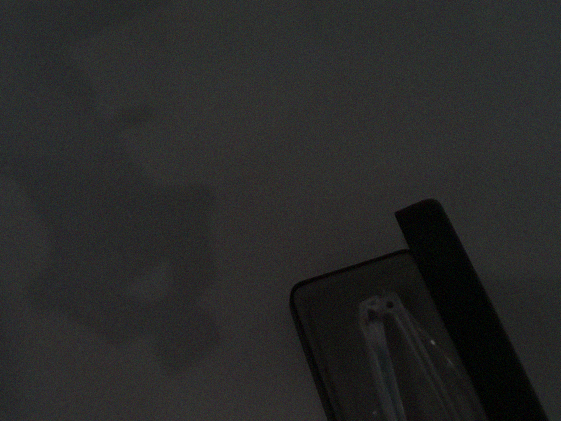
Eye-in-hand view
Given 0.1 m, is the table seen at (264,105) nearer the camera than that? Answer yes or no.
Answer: No.
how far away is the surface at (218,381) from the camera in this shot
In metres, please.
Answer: Roughly 0.236 m.
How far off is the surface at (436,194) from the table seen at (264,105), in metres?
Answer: Roughly 0.107 m.
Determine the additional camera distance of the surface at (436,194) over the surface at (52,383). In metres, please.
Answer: Roughly 0.053 m.
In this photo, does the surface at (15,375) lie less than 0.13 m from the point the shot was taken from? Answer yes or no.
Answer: No.
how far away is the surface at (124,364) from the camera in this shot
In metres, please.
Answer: Roughly 0.236 m.
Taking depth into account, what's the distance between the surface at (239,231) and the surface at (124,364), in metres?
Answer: Roughly 0.081 m.
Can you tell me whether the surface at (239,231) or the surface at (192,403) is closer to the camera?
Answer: The surface at (192,403).
